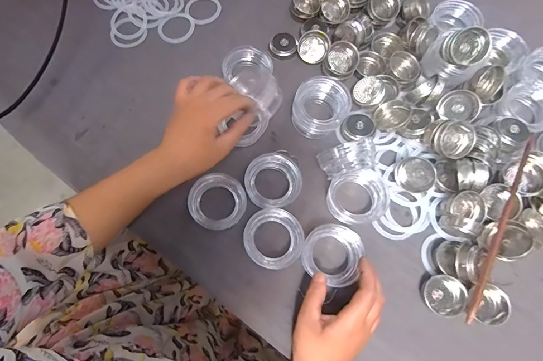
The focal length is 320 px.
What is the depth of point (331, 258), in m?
0.347
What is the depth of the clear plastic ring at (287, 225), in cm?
38.3
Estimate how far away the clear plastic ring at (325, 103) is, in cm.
42.3
